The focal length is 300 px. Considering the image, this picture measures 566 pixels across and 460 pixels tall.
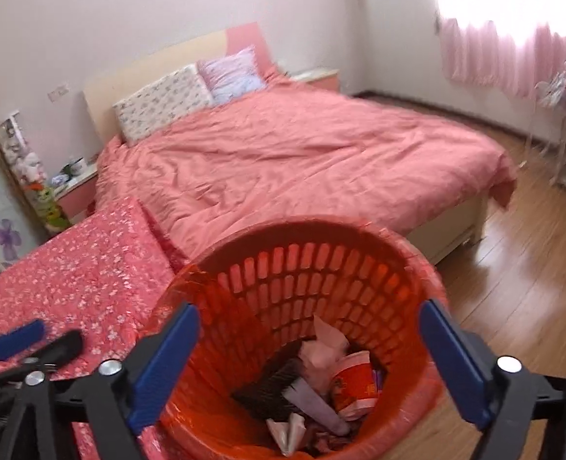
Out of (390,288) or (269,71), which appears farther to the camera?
(269,71)

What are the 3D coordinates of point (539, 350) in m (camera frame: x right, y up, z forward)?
(0.798, -0.395, 0.634)

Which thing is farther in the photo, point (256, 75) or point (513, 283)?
point (256, 75)

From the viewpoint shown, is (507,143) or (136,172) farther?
(507,143)

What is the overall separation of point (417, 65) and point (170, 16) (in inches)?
79.04

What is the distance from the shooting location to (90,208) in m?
1.718

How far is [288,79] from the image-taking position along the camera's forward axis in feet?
6.498

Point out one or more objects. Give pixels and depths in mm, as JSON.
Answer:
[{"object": "orange basket", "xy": [312, 274], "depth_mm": 374}]

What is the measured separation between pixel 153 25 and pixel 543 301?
2.712m

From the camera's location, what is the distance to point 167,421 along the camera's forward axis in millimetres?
178

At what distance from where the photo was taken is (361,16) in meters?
2.234

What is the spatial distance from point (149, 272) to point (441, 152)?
849 mm

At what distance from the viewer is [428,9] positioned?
1.649 meters

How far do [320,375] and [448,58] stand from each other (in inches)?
91.12

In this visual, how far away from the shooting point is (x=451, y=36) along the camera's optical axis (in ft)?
5.220

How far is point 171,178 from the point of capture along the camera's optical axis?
1139 millimetres

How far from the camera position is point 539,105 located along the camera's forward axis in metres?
1.260

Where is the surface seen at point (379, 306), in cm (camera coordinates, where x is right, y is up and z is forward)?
(11.2, -9.1, 33.5)
